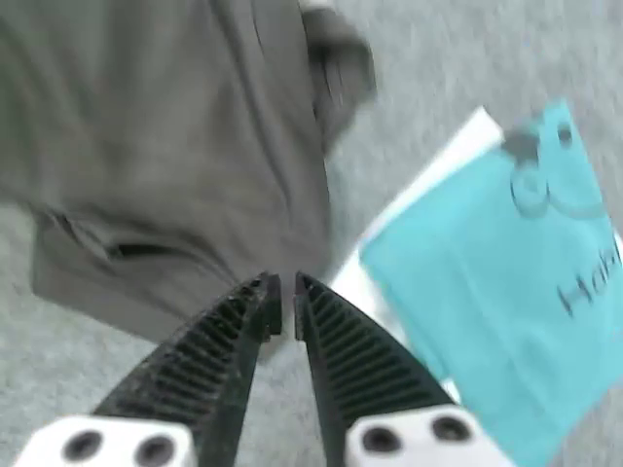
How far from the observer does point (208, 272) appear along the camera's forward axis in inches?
9.26

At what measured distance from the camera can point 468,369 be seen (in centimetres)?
26.2

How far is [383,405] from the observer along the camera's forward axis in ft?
0.28

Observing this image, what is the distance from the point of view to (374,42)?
0.793 ft

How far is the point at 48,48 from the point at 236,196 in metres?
0.11

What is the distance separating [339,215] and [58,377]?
0.17 m

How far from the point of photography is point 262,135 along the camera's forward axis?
9.19 inches

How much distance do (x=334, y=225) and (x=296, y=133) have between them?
0.05 meters

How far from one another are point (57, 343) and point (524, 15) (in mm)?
315

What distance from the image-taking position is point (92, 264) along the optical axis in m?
0.23

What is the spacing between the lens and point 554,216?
0.27 metres

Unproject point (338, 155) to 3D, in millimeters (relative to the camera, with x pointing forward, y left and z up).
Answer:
(243, -10, 44)

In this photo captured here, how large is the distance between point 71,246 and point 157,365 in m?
0.16

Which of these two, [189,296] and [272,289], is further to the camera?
[189,296]

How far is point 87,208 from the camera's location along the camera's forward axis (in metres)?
0.22

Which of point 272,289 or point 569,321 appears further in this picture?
point 569,321

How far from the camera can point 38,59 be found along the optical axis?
0.695 feet

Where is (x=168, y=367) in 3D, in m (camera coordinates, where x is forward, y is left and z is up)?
(0.094, 0.032, -0.028)

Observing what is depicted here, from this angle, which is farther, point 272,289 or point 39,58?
point 39,58

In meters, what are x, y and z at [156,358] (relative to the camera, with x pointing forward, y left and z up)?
(0.096, 0.036, -0.027)

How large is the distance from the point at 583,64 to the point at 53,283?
325 millimetres
